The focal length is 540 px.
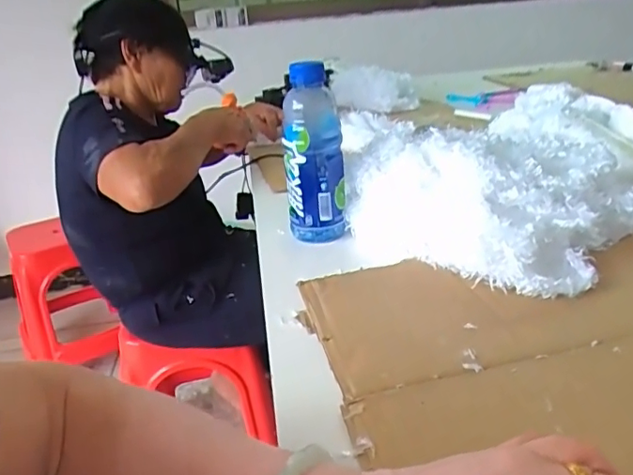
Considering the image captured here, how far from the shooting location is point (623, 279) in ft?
1.732

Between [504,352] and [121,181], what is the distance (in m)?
0.629

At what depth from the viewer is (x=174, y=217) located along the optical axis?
1199 mm

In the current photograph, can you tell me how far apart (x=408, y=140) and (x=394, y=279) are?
7.12 inches

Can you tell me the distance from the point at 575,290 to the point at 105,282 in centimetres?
86.0

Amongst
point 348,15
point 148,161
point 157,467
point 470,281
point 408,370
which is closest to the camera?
point 157,467

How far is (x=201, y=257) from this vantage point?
1.296 meters

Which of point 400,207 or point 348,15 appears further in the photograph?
point 348,15

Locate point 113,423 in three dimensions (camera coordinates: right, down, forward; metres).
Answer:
(-0.103, 0.095, 0.275)

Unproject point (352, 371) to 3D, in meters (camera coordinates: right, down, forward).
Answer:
(0.029, 0.108, 0.437)

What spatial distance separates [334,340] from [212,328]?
2.223 ft

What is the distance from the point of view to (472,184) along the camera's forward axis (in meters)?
0.580

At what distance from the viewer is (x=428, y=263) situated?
58.9 cm

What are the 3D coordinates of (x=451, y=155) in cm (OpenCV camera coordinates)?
(15.2, -9.3, 60.9)

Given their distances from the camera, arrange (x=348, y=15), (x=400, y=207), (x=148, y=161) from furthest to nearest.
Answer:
(x=348, y=15)
(x=148, y=161)
(x=400, y=207)

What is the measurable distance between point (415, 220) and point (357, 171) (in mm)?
111

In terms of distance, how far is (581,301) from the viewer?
1.643 ft

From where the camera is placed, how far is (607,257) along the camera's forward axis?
0.567 m

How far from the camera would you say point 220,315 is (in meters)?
1.098

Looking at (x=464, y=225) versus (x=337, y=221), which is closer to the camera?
(x=464, y=225)

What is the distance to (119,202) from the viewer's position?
0.881 metres

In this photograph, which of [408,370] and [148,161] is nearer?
[408,370]

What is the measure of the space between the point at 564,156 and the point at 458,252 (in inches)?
7.84
